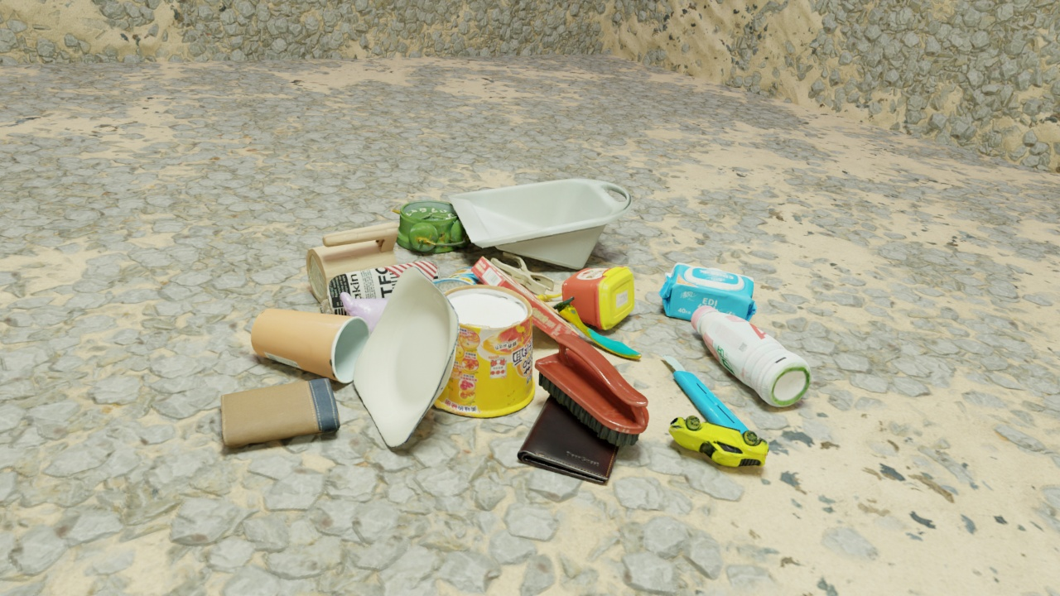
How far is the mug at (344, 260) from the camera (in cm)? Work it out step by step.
Opposite edges: (308, 281), (398, 224)
Actual span across the line of sight ≈ 14.7 cm
Apparent span = √((398 − 308)² + (281 − 224)²) = 107 px
Focal length ≈ 760 px
Distance from the camera = focal length × actual span / apparent span = 760 × 14.7 / 107 = 104.4 cm
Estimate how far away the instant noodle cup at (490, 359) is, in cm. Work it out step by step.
Opposite edges: (484, 284), (484, 417)
Actual span across the line of sight ≈ 15.4 cm
Apparent span = 417 − 284 = 133 px
Distance from the camera = focal length × actual span / apparent span = 760 × 15.4 / 133 = 88.0 cm
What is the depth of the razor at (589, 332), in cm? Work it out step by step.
Opposite edges: (562, 301), (631, 359)
Actual span across the line of sight ≈ 12.0 cm
Apparent span = √((631 − 562)² + (359 − 301)²) = 90 px
Distance from the camera = focal length × actual span / apparent span = 760 × 12.0 / 90 = 101.3 cm
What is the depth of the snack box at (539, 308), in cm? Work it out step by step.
Opposite edges: (479, 259), (580, 338)
Actual span across the line of sight ≈ 16.7 cm
Apparent span = √((580 − 479)² + (338 − 259)²) = 128 px
Distance from the camera = focal length × actual span / apparent span = 760 × 16.7 / 128 = 99.2 cm
